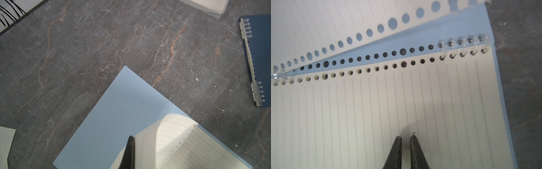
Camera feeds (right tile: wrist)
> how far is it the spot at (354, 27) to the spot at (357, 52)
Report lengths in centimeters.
2.2 centimeters
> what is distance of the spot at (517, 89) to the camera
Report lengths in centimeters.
9.7 centimeters
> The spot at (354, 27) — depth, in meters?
0.098 meters
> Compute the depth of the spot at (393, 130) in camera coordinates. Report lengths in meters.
0.100 meters
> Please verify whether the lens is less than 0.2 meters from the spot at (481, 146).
yes
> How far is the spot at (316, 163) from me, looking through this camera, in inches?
4.1 inches
